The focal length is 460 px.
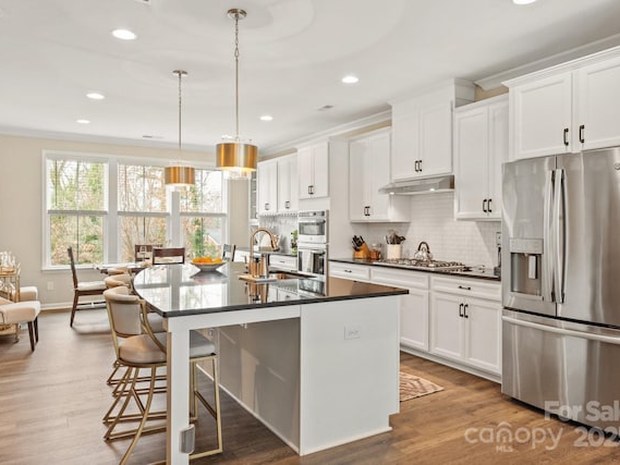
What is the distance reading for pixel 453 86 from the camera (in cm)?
451

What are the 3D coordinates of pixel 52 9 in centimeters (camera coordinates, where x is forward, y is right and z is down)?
(311, -173, -151)

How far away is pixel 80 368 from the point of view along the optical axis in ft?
14.0

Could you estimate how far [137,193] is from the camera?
25.8ft

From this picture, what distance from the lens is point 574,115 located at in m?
3.24

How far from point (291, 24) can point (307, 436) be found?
275cm

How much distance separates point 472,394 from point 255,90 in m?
3.58

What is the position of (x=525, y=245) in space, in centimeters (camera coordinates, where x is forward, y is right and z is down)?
(334, 156, 9)

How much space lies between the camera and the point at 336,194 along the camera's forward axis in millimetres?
5876

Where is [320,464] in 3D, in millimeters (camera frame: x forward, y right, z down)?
(2524, 59, 1266)

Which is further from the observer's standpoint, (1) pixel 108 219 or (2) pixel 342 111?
(1) pixel 108 219

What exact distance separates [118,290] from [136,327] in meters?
0.33

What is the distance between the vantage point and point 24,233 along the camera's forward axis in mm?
6977

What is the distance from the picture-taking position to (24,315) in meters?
4.83

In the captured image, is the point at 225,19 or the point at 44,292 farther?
the point at 44,292

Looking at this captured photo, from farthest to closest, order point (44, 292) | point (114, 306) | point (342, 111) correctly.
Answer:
point (44, 292)
point (342, 111)
point (114, 306)

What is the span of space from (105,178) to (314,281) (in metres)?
5.60

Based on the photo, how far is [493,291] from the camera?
381cm

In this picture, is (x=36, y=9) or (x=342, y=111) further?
(x=342, y=111)

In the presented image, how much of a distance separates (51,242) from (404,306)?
18.6ft

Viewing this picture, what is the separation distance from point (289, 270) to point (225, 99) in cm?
257

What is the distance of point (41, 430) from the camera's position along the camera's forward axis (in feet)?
9.69

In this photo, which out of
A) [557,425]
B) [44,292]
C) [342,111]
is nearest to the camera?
[557,425]
